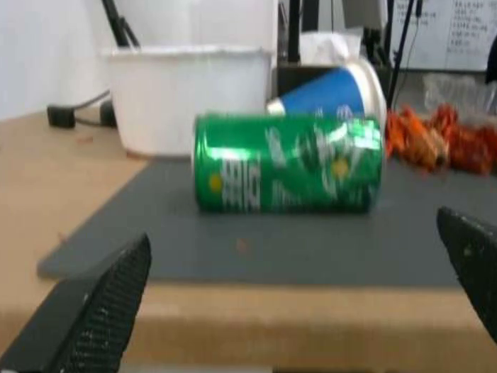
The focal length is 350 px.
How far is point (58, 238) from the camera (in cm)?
26.2
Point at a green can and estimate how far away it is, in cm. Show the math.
Location: (266, 164)
Edges: (193, 162), (381, 166)
Size in the image = √((381 - 193)² + (166 - 162)²) = 188 px
Real size ≈ 14.3 cm
Distance from the camera = focal length · real size / size in the image = 350 · 14.3 / 188 = 26.6 cm
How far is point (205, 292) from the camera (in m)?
0.203
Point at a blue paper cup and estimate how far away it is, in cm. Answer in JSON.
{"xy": [349, 93], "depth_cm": 36.8}
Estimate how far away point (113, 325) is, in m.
0.094
